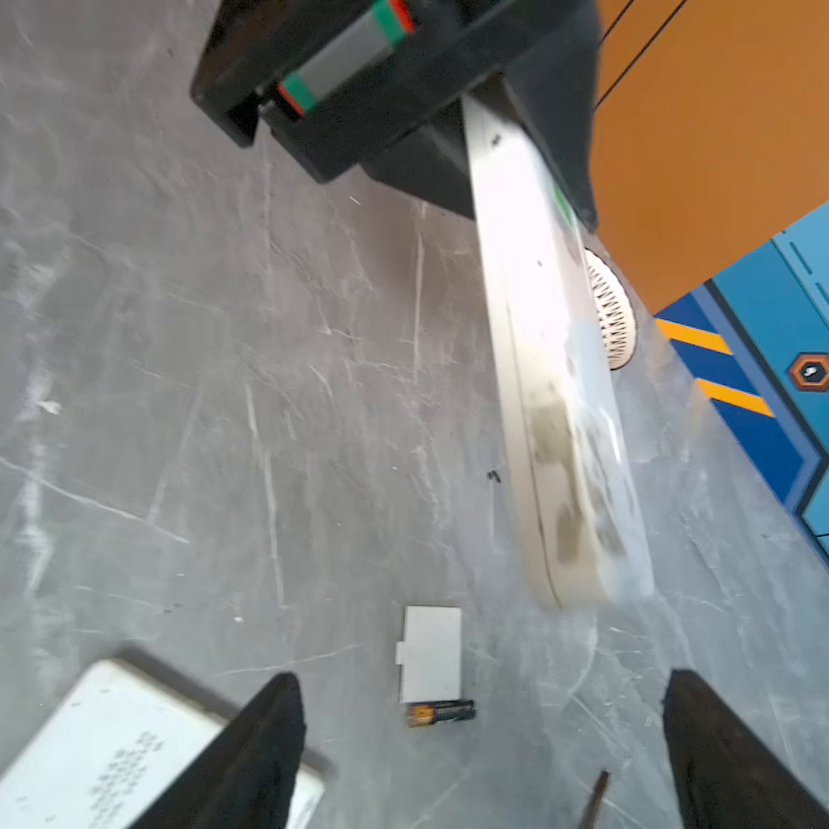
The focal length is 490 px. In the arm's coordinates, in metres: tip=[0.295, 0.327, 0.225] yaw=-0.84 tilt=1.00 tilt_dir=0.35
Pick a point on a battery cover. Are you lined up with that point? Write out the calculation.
Battery cover: at (433, 654)
Spot straight below the gripper: (280, 674)
Offset right in the image: about 0.089 m
Offset up in the image: about 0.009 m
Image right, in the arm's axes = (cos(yaw), sin(yaw)) = (cos(-0.84), sin(-0.84)) = (0.667, -0.745)
Image up, in the arm's axes = (-sin(yaw), cos(yaw)) = (0.745, 0.667)
Move = offset right * image right + offset up * image up = 0.089 * (0.667, -0.745) + 0.009 * (0.745, 0.667) = (0.066, -0.060) m
Target = tip + move = (0.295, 0.327) + (0.066, -0.060) = (0.361, 0.267) m
Length of the move = sqrt(0.066^2 + (-0.060)^2) = 0.089 m
Lined up (within 0.02 m)? 0.089 >= 0.02, so no
